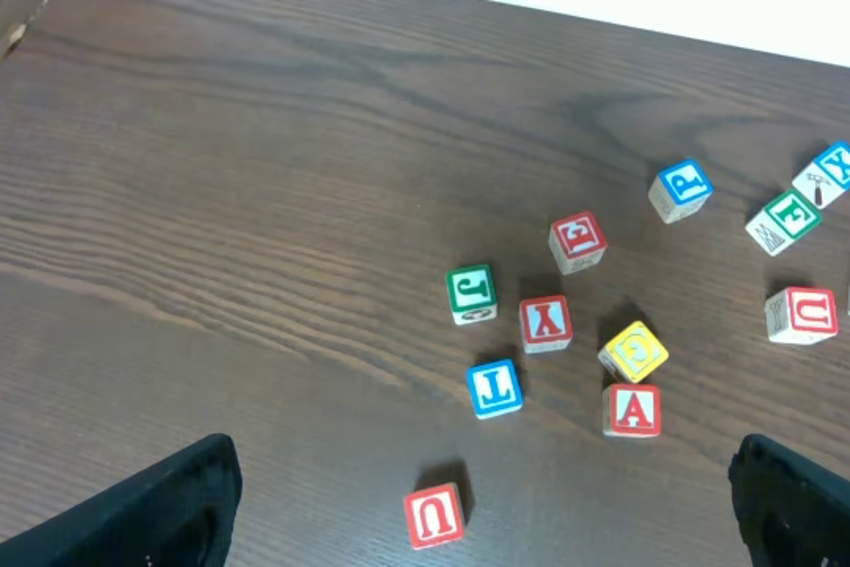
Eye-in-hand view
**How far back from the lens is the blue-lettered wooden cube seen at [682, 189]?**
36 centimetres

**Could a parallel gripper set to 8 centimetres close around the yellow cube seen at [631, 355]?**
yes

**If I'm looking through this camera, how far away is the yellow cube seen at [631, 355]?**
32 centimetres

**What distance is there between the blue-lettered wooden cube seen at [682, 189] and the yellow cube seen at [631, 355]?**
13 centimetres

